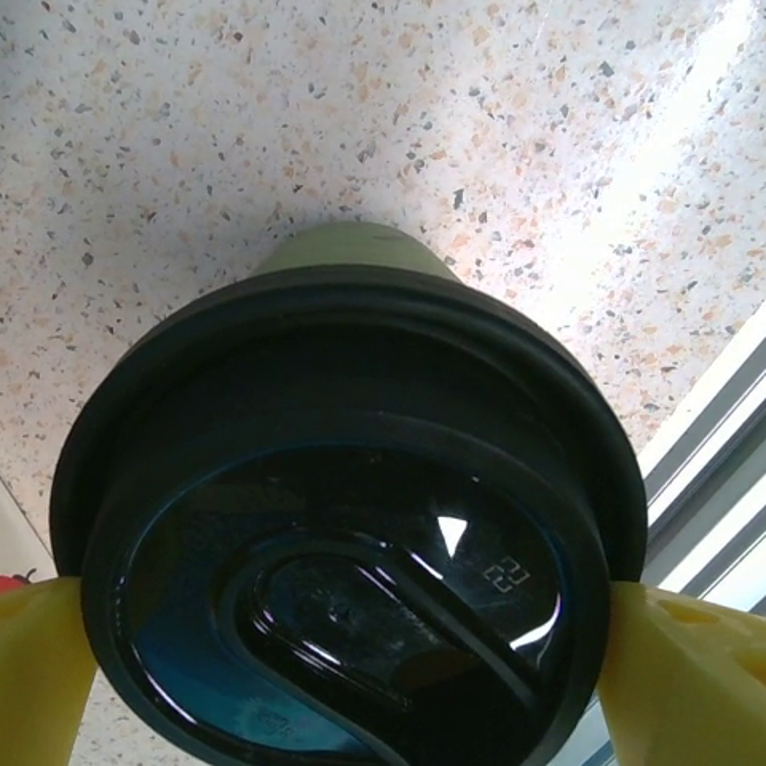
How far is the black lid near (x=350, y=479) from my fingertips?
2.8 cm.
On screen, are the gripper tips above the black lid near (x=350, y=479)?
No.
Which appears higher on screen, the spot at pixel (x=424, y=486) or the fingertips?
The spot at pixel (x=424, y=486).
